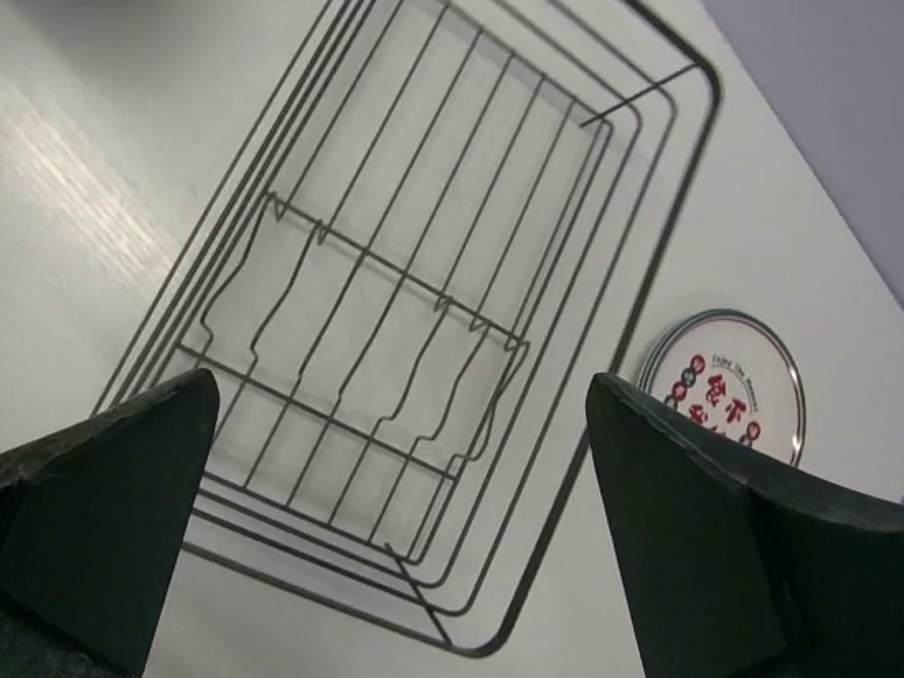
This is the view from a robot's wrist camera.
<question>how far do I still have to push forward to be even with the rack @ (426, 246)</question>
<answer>around 25.0cm</answer>
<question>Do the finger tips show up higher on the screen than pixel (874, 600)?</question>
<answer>yes</answer>
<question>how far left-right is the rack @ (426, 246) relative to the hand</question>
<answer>0.6cm to the right</answer>
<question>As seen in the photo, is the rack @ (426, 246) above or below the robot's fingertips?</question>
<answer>above</answer>
